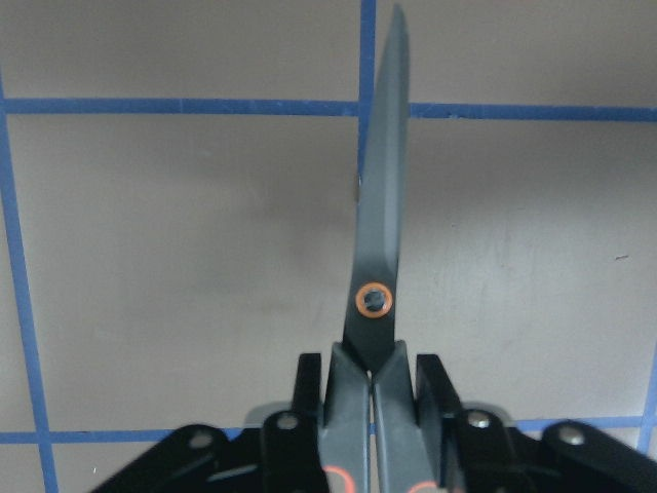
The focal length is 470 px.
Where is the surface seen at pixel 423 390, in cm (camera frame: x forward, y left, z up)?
(14.4, -2.7, -4.4)

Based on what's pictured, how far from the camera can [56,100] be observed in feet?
1.032

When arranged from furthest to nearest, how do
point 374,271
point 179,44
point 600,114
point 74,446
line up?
1. point 74,446
2. point 600,114
3. point 179,44
4. point 374,271

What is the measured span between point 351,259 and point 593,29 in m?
0.230

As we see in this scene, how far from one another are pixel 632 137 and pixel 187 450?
36.3 centimetres

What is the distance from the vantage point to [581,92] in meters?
0.332

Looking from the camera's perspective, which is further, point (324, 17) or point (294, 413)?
point (324, 17)

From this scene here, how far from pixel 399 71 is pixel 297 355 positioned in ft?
0.823

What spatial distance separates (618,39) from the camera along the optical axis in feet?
1.069

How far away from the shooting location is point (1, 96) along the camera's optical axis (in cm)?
31.2

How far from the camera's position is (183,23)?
309mm

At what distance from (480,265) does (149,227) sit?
9.48 inches

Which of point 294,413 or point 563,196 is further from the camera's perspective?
point 563,196

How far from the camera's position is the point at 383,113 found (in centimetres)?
15.4

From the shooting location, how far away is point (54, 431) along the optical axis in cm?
36.2

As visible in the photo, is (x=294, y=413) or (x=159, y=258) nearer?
(x=294, y=413)

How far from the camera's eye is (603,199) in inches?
13.65

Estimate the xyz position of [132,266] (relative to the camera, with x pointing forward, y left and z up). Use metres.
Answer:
(0.339, 0.143, -0.015)

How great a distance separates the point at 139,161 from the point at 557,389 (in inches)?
14.08

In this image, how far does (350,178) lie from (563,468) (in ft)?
0.834

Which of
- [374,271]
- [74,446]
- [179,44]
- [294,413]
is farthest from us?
[74,446]

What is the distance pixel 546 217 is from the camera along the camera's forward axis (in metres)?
0.347

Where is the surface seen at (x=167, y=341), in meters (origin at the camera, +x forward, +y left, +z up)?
(0.351, 0.122, -0.071)
